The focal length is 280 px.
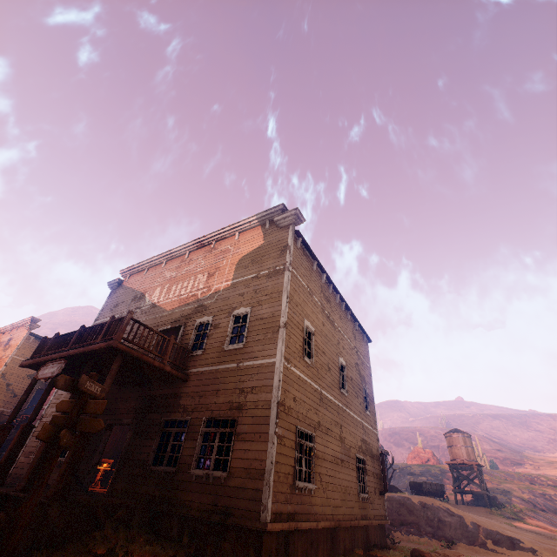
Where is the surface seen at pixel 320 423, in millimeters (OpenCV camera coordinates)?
(1575, 5406, 10391)

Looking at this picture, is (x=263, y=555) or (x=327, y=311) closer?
(x=263, y=555)

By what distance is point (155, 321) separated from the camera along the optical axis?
14055 millimetres

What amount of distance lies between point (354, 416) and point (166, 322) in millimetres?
10400

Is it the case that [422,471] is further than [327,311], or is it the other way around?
[422,471]

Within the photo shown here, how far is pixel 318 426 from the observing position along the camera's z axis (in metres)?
10.2

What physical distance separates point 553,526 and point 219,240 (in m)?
37.3

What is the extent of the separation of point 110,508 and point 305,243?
447 inches

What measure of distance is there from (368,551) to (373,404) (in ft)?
24.6

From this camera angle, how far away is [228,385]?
9.45m

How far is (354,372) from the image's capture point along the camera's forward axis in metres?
15.8

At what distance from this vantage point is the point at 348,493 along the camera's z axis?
11.1 meters

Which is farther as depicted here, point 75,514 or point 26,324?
point 26,324

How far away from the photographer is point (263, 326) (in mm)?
10172

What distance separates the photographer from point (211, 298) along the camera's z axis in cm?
1281

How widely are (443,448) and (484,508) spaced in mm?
50393

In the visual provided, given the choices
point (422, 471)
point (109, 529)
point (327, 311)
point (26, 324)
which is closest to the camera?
point (109, 529)

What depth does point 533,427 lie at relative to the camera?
79.6 meters

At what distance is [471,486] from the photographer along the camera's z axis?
36812 millimetres

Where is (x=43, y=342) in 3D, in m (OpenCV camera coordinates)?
(-9.91, 2.69, 11.72)

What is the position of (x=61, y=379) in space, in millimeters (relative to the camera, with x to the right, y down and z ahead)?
(-4367, 2022, 5602)

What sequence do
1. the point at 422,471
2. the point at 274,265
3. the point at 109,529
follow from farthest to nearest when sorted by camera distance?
the point at 422,471
the point at 274,265
the point at 109,529

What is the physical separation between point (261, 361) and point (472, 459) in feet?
105
